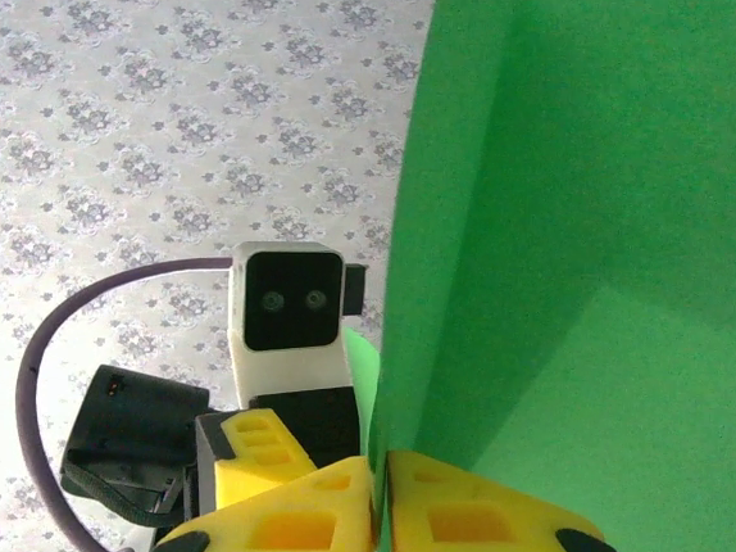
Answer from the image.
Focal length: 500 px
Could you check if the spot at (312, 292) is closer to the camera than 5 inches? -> No
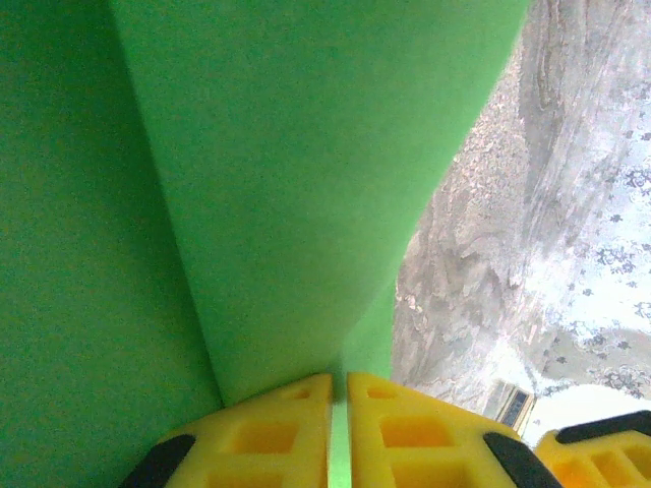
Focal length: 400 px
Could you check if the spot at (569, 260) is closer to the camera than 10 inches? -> No
